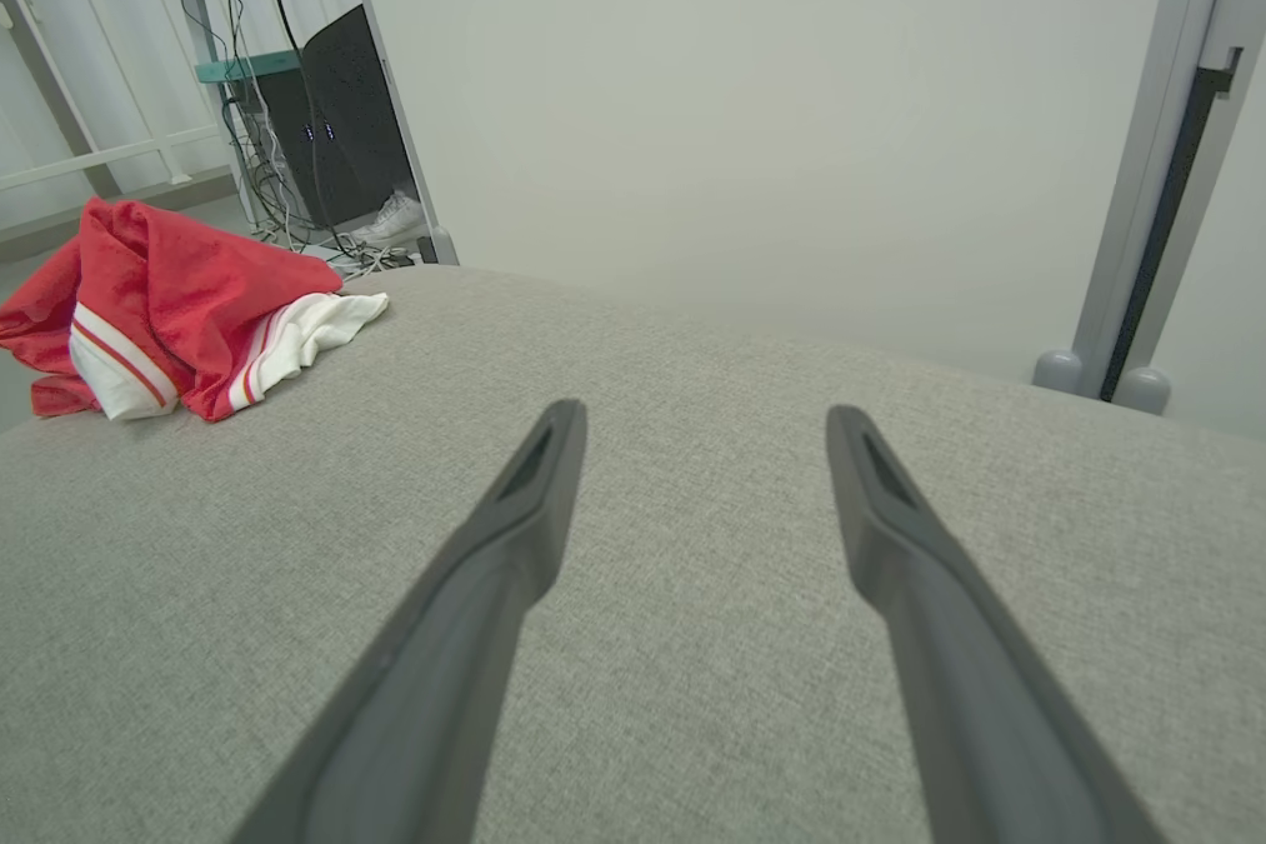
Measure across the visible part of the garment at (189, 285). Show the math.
Real size ≈ 11.6 cm
Opposite edges: (183, 406), (193, 220)
Size in pixels = √((193 - 183)² + (406 - 220)²) = 186 px
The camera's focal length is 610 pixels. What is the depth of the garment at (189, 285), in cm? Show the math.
Distance from the camera = focal length · real size / size in pixels = 610 · 11.6 / 186 = 38.0 cm
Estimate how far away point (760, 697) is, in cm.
18.0
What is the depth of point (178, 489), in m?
0.290
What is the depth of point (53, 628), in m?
0.227
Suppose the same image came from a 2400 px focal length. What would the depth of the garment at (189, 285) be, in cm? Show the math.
Distance from the camera = focal length · real size / size in pixels = 2400 · 11.6 / 186 = 149.7 cm
